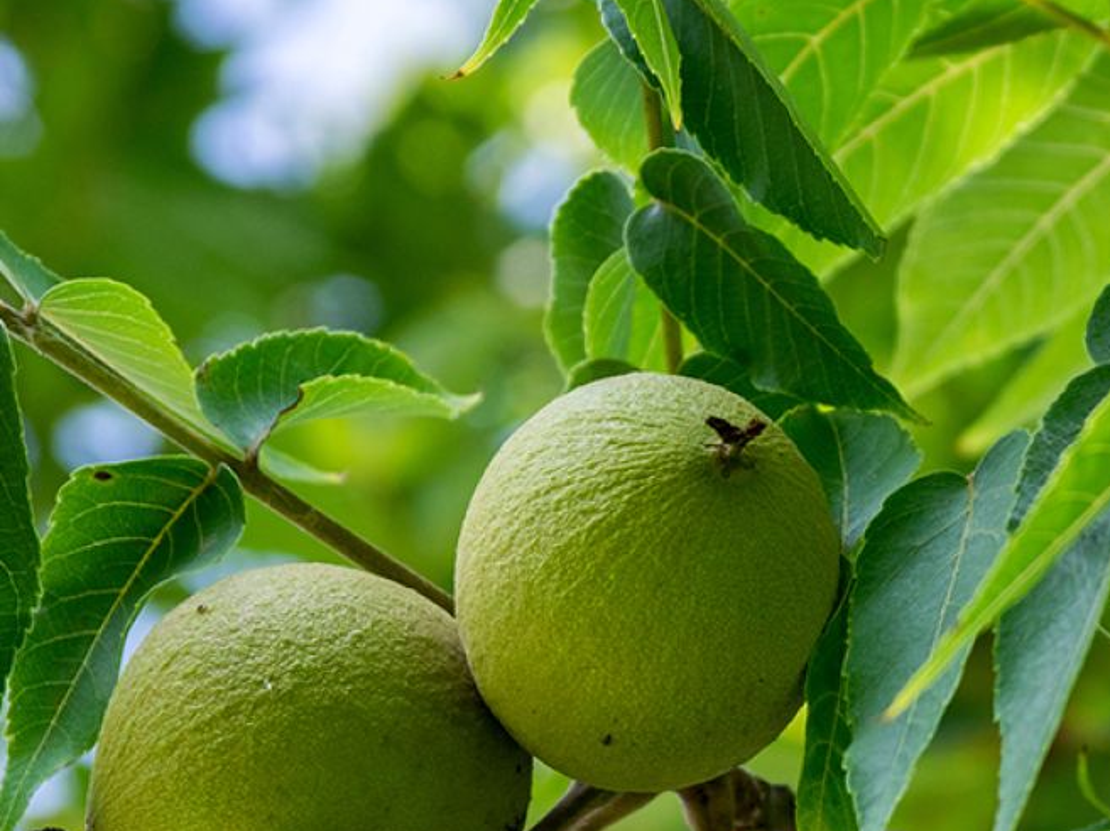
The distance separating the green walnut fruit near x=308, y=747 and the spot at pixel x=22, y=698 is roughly 0.04m.
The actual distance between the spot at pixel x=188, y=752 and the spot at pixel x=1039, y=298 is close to 0.20m.
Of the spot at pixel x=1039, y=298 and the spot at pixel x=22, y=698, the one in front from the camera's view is the spot at pixel x=22, y=698.
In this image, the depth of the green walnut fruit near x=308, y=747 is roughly 0.45m.
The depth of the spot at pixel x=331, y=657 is 0.46m.
